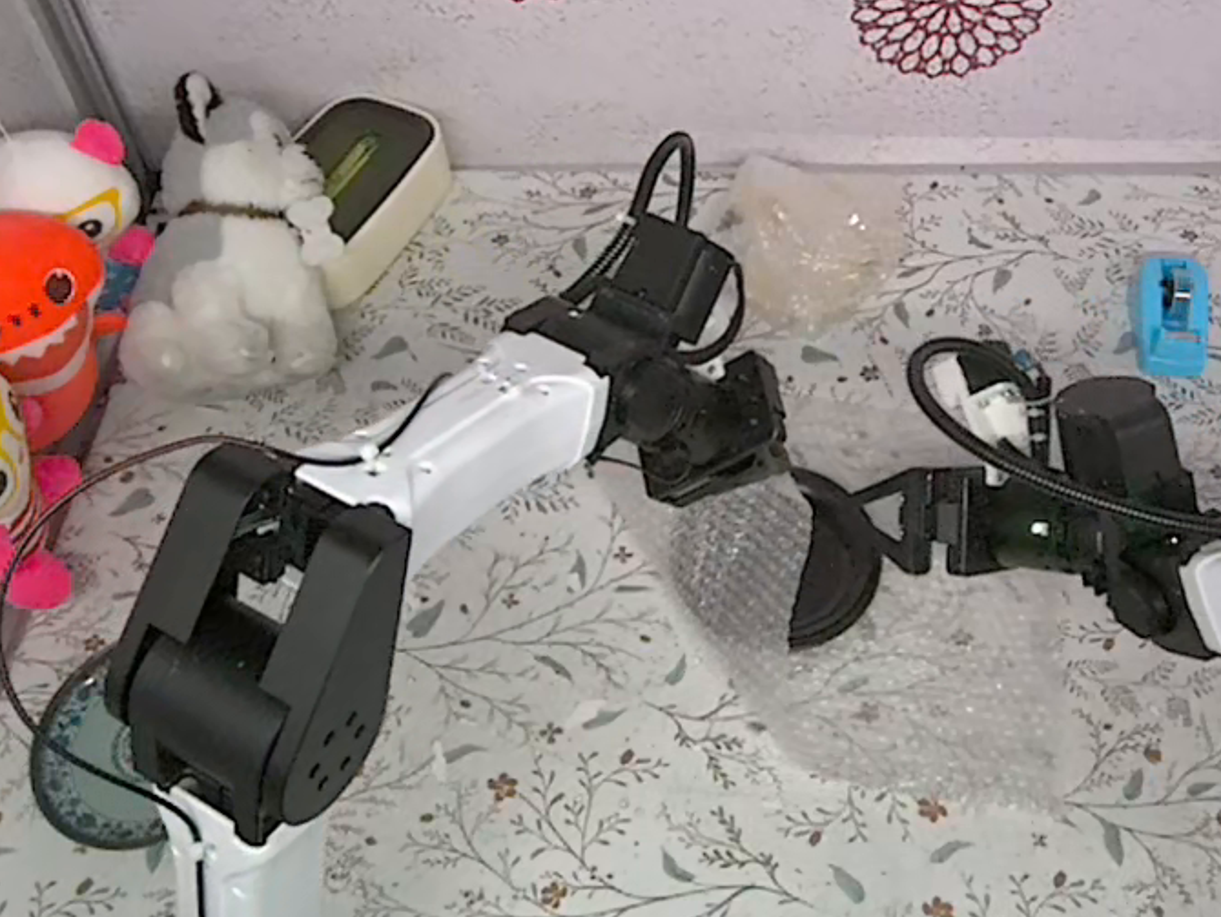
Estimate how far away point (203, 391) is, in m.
1.03
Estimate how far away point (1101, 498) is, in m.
0.72
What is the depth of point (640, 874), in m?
0.85
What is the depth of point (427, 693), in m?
0.93
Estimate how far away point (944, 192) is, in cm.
123.5
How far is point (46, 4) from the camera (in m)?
1.09
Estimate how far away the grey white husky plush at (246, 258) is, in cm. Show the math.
Opposite edges: (217, 391), (275, 124)
True size ≈ 20.8 cm
Size in pixels = √((275 − 217)² + (391 − 124)²) = 273 px
Focal length ≈ 1360 px
Depth = focal length × true size / size in pixels = 1360 × 20.8 / 273 = 103.6 cm
